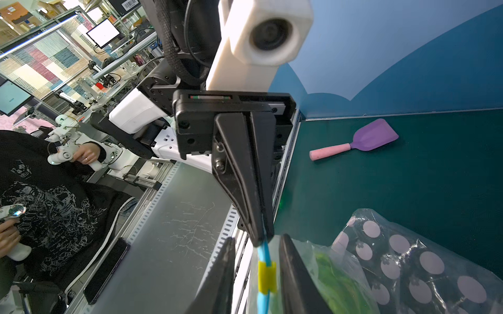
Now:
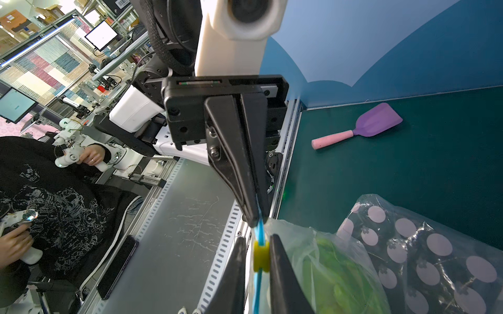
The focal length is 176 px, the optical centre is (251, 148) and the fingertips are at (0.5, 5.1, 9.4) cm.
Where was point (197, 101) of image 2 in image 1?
[207, 116]
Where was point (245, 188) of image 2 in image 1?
[252, 208]
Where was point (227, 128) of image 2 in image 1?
[236, 146]
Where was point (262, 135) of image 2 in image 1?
[270, 155]
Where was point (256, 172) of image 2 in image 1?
[263, 191]
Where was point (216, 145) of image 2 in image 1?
[221, 158]
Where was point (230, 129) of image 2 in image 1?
[239, 147]
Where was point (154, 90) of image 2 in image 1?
[161, 96]
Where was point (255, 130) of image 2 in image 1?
[263, 150]
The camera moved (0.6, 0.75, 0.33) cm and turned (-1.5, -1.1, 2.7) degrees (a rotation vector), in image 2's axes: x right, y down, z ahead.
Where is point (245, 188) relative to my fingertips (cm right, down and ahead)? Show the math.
In image 1: (252, 208)
Lens distortion: small, but non-square pixels can throw off triangulation
Depth ≈ 11.5 cm
Right of the camera = (x - centre x) × depth / focal length = (245 - 251) × 11.5 / 176 = -0.4 cm
Down from the camera = (y - centre y) × depth / focal length = (188 - 148) × 11.5 / 176 = 2.6 cm
From the fingertips = (right, down, depth) - fingertips = (-0.4, 2.6, 11.5) - (0.5, 5.1, 9.4) = (-0.9, -2.5, 2.1) cm
Is that point where the fingertips would close? no
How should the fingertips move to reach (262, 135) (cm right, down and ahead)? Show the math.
In image 1: (270, 155)
Lens distortion: small, but non-square pixels can throw off triangulation
Depth ≈ 12.1 cm
Right of the camera = (x - centre x) × depth / focal length = (262 - 251) × 12.1 / 176 = 0.8 cm
Down from the camera = (y - centre y) × depth / focal length = (135 - 148) × 12.1 / 176 = -0.9 cm
From the fingertips = (right, down, depth) - fingertips = (0.8, -0.9, 12.1) - (0.5, 5.1, 9.4) = (0.3, -6.0, 2.7) cm
Is that point where the fingertips would close? no
